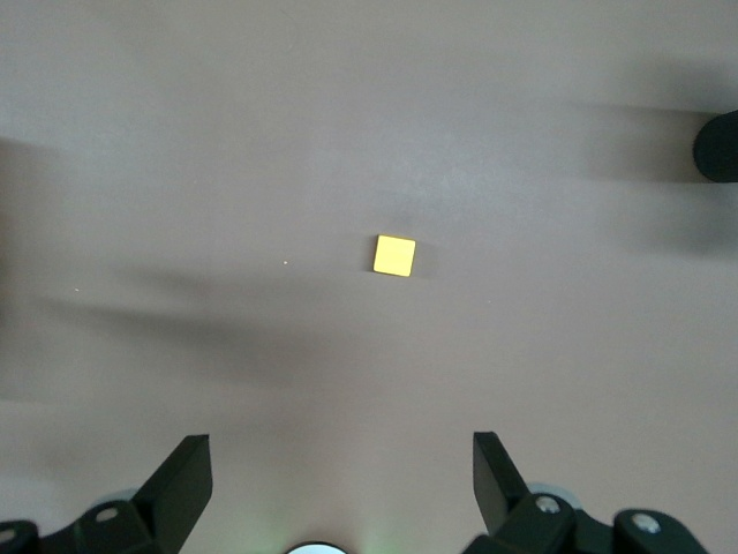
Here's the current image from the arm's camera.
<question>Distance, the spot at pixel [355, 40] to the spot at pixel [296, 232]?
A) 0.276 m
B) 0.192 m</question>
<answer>A) 0.276 m</answer>
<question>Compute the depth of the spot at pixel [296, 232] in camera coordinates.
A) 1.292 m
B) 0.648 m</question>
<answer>B) 0.648 m</answer>
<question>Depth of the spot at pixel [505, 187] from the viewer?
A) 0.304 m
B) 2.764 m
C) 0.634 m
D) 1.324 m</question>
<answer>C) 0.634 m</answer>
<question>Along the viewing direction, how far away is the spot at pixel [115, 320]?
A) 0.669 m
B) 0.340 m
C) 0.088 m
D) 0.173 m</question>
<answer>A) 0.669 m</answer>
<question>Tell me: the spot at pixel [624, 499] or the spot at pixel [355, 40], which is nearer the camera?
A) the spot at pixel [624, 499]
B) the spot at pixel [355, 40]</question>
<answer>B) the spot at pixel [355, 40]</answer>
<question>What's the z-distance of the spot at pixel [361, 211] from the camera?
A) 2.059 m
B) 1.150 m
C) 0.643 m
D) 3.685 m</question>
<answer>C) 0.643 m</answer>
